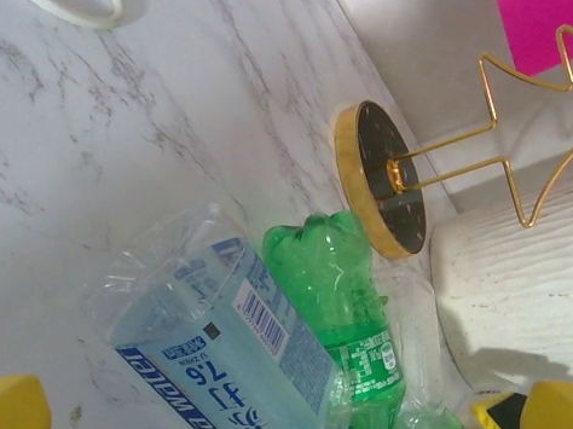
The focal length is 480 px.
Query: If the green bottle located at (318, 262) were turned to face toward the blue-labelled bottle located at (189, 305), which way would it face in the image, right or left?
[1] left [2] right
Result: 1
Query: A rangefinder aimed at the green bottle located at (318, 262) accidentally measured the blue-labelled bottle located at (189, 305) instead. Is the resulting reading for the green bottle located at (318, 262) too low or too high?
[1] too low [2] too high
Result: 1
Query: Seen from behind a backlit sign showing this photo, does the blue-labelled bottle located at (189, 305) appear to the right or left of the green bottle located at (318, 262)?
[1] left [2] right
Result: 2
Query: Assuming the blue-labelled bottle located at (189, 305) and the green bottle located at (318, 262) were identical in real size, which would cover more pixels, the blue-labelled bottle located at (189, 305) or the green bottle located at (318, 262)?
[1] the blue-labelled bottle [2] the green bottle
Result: 1
